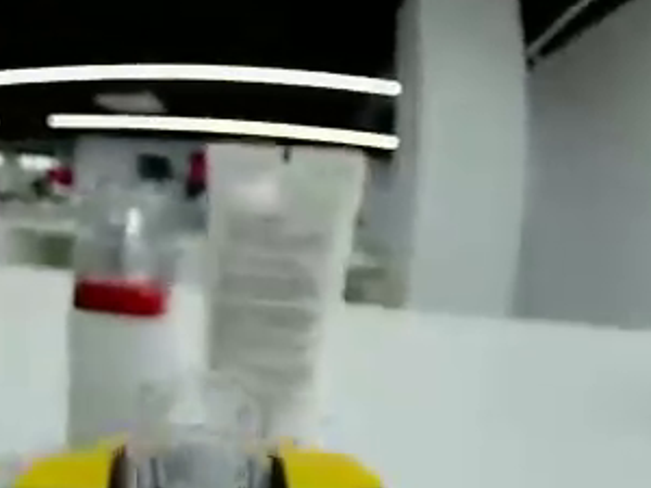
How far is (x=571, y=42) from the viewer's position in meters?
3.019

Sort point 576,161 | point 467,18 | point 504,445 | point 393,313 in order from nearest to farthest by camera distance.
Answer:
point 504,445 < point 393,313 < point 467,18 < point 576,161

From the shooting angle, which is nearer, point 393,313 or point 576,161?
point 393,313

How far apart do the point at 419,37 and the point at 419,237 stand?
4.032ft

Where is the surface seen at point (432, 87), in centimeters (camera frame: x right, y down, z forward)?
(68.4, -91.8, 262.7)

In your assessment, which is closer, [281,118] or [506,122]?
[506,122]

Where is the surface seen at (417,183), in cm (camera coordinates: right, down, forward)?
(55.1, -34.9, 266.3)

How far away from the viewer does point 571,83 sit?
3.081 meters

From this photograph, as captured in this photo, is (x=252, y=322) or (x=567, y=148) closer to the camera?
(x=252, y=322)

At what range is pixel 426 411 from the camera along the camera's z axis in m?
0.424

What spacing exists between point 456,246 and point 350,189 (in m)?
2.625

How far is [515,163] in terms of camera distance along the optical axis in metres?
2.675

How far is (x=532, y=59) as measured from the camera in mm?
3638

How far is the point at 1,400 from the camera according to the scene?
284 mm

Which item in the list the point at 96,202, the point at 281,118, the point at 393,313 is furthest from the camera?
the point at 281,118

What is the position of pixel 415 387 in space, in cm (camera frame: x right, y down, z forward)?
(10.6, 15.6, 49.3)

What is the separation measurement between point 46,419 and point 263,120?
5.102 m

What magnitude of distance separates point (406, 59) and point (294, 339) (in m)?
3.138

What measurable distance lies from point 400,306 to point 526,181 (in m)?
1.113

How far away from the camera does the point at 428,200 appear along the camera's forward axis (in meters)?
2.666

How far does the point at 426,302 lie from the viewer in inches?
105.82

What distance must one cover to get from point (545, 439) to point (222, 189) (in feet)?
1.238

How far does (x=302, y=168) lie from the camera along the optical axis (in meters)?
0.176
